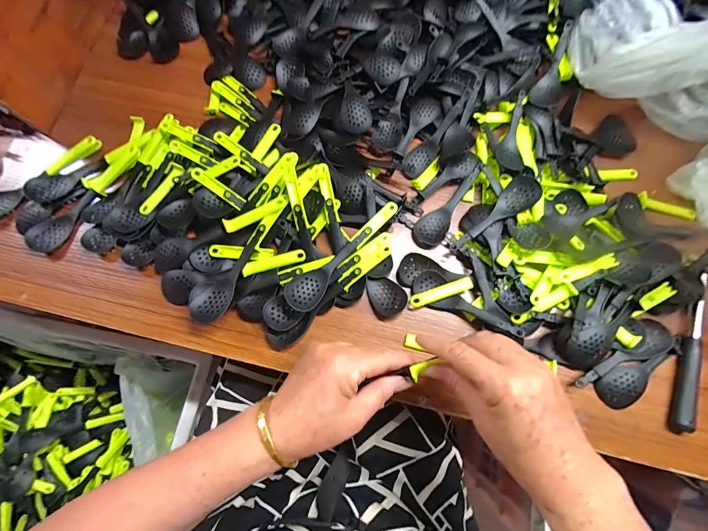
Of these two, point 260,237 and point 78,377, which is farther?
point 78,377

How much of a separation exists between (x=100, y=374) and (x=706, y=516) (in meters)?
1.46

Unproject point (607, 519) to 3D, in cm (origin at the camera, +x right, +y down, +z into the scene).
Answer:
(17.0, 17.1, 22.6)

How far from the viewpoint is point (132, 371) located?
583 millimetres

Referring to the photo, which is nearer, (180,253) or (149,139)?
(180,253)

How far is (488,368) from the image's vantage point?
259 mm

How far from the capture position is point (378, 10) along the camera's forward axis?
48.4 centimetres

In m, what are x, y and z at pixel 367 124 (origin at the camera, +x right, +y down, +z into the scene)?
(0.019, -0.188, 0.447)

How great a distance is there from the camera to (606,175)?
0.46 metres

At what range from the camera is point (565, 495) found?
23.3cm

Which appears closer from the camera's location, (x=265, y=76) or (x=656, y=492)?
(x=265, y=76)

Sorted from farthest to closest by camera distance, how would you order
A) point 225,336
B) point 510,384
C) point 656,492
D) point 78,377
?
point 78,377 → point 656,492 → point 225,336 → point 510,384

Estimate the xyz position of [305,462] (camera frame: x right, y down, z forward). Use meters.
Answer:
(-0.060, 0.245, 0.417)

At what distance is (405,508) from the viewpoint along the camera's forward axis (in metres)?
0.40

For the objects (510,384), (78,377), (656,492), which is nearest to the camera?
(510,384)

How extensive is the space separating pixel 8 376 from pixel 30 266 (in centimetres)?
47.4

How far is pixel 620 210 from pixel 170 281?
0.56 metres

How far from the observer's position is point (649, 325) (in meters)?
0.39

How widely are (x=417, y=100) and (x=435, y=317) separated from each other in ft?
0.97

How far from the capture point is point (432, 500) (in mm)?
412

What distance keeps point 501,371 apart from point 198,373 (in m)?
0.52

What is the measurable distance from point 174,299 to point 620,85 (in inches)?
24.06

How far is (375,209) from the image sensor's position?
41.6 centimetres
